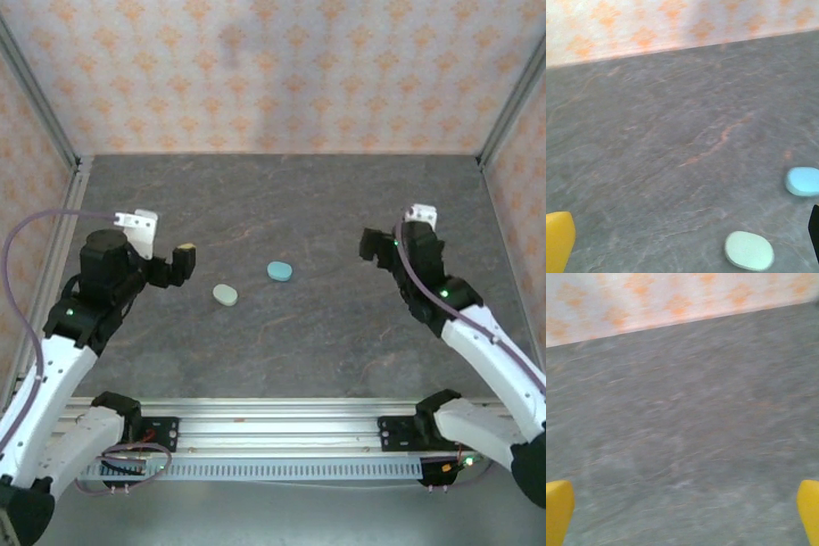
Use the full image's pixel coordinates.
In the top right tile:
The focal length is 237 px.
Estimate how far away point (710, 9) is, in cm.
54.3
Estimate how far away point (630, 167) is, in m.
0.386
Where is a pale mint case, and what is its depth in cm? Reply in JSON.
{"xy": [750, 250], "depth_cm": 29.3}
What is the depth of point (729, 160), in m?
0.397
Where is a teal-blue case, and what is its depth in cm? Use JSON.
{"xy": [807, 180], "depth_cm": 35.3}
